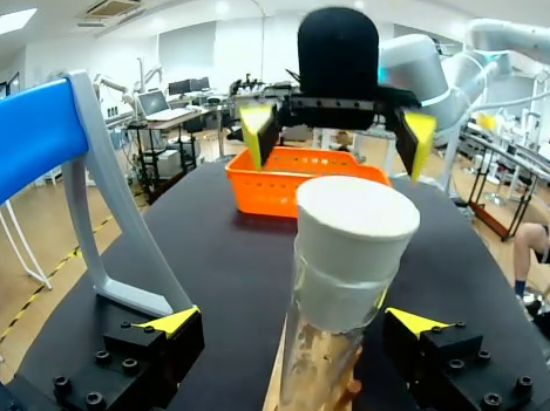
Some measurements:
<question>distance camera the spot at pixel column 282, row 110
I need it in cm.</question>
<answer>19.8 centimeters</answer>
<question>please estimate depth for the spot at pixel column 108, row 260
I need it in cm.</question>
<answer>33.5 centimeters</answer>
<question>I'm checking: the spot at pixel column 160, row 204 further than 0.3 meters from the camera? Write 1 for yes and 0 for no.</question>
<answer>1</answer>
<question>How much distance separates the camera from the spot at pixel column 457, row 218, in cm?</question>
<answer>44.7 centimeters</answer>
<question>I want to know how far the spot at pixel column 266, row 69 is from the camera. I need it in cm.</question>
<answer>470.1 centimeters</answer>
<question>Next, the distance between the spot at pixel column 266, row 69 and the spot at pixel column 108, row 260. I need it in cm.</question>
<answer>527.6 centimeters</answer>
